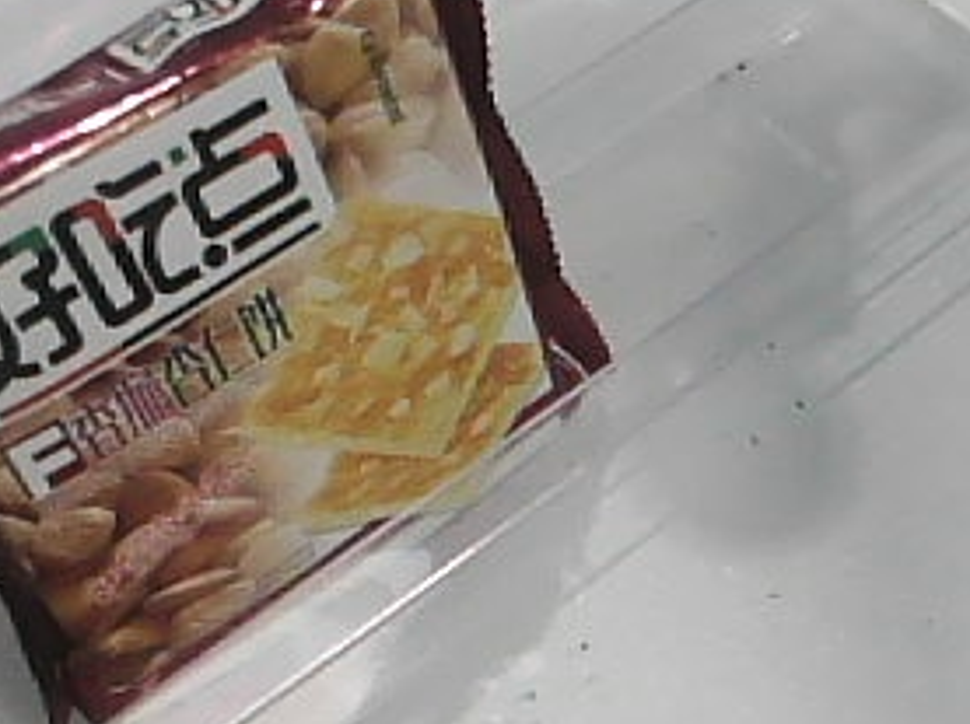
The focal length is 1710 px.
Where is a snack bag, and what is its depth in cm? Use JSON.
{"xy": [215, 309], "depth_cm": 32.2}
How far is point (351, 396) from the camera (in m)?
0.353
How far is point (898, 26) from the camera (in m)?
0.492
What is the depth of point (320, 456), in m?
0.355
